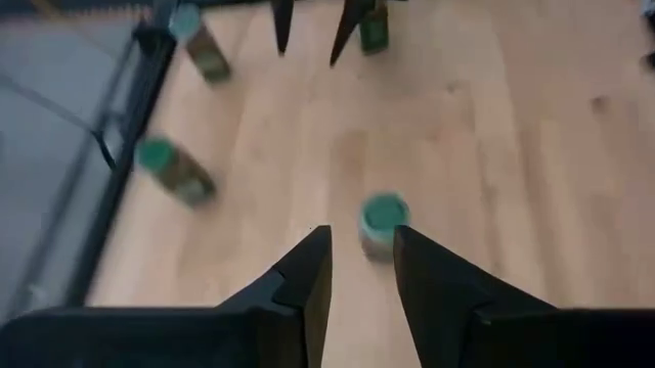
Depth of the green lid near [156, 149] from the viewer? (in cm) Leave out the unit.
36.0

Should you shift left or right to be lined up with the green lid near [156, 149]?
left

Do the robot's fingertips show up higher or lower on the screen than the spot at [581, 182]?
lower

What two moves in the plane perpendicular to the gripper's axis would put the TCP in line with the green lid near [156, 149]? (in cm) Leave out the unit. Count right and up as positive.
[-20.1, -2.9]

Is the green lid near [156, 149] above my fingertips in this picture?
yes

